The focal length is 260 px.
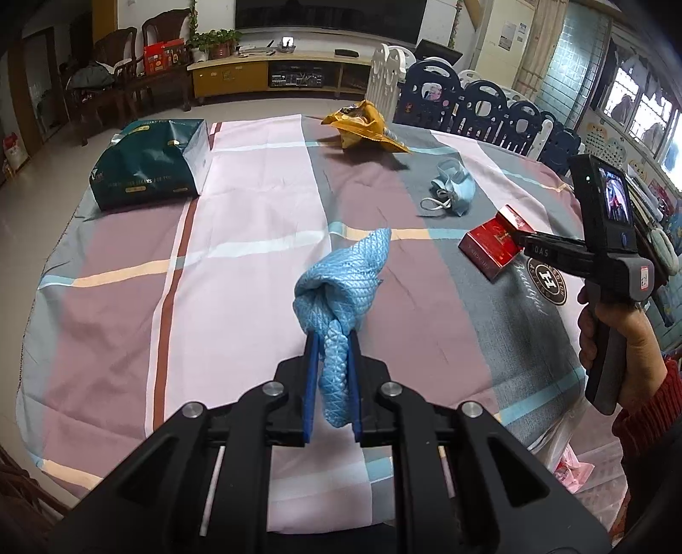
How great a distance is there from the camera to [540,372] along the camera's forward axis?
0.599 ft

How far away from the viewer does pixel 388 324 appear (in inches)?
7.94

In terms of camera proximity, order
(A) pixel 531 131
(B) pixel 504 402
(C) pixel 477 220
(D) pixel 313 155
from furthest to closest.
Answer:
(A) pixel 531 131, (D) pixel 313 155, (C) pixel 477 220, (B) pixel 504 402

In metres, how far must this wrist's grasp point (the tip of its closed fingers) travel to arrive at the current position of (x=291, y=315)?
0.072

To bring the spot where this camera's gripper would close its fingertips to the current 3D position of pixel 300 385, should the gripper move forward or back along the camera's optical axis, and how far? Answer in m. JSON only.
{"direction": "back", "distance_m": 0.052}

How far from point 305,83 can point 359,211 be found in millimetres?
2050

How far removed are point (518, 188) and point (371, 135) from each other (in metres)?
0.287

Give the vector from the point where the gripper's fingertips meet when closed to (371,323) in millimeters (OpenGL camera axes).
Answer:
(32, -4, -70)

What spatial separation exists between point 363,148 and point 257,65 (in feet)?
6.107

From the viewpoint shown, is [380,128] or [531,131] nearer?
[380,128]

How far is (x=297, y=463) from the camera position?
0.424ft

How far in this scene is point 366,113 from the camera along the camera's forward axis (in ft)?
1.057

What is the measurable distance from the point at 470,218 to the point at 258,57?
2038 mm

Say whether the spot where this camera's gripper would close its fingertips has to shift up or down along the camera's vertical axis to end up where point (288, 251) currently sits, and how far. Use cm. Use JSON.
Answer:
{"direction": "up", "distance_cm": 5.5}

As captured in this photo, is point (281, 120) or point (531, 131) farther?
point (531, 131)

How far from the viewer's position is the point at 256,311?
0.196m

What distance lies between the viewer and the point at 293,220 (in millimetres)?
258

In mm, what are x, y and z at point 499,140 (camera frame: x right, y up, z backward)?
(1144, 902, -1326)

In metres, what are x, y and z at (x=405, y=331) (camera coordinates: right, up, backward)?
(0.060, -0.046, -0.199)

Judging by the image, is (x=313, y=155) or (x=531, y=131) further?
(x=531, y=131)

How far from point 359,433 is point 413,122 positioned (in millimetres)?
1601

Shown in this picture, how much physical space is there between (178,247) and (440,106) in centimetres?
154.7

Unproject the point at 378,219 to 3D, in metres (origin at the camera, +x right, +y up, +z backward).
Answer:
(0.052, 0.059, -0.274)

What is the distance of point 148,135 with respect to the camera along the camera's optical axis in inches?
8.43

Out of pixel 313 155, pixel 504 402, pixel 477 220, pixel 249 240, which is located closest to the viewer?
pixel 504 402

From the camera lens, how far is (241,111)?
1.580 meters

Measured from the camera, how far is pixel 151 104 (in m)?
1.700
